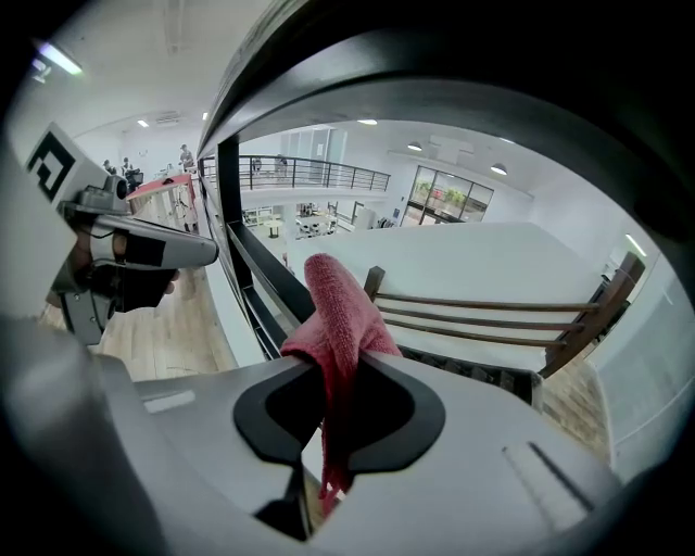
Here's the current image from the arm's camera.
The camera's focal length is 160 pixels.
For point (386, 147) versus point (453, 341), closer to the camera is point (453, 341).
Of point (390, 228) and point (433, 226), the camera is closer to point (433, 226).
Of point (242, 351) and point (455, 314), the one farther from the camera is point (455, 314).
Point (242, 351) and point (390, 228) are 1.5 meters apart.
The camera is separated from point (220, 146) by 0.2 meters.
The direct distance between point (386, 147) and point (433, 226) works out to 6.4 meters.
